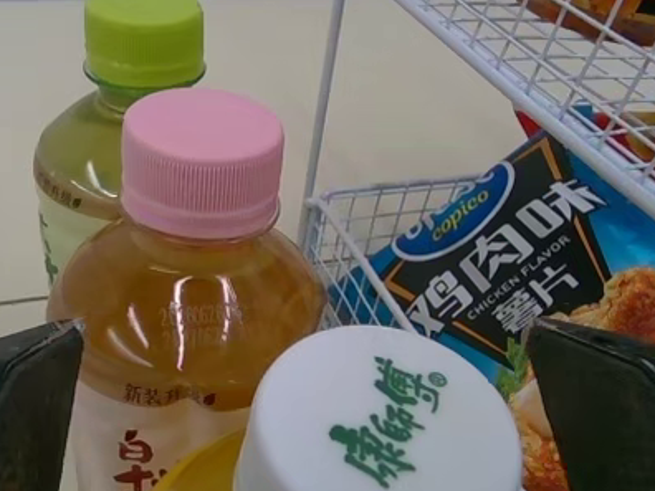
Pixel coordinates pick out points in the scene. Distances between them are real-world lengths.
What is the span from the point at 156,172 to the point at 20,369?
48 mm

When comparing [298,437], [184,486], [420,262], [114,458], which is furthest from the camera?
[420,262]

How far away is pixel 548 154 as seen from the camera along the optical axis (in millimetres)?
237

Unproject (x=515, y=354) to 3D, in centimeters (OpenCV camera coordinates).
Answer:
(5.7, 3.4, 20.3)

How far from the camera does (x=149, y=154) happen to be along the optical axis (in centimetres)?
11.0

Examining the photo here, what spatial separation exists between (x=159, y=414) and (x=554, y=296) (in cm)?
13.0

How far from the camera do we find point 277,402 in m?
0.069

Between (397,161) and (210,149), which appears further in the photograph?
(397,161)

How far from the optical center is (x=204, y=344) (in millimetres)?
122

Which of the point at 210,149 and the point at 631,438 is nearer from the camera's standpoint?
the point at 631,438

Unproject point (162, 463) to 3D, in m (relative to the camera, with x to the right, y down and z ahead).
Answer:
(-0.035, 0.047, 0.133)

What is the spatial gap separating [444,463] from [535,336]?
0.145 ft

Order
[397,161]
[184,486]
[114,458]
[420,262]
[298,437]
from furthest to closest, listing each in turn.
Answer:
[397,161], [420,262], [114,458], [184,486], [298,437]

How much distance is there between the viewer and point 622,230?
0.660 ft

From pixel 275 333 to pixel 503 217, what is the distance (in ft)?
0.416

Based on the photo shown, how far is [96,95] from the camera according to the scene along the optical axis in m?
0.173

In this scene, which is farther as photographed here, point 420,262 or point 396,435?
point 420,262

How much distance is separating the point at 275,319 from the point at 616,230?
0.399 feet

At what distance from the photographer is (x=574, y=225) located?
0.210 meters

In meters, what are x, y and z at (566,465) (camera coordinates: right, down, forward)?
(0.033, 0.031, 0.094)

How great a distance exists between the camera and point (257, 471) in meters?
0.066

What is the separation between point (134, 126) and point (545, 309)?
5.50 inches

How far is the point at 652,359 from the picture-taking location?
7.9 centimetres
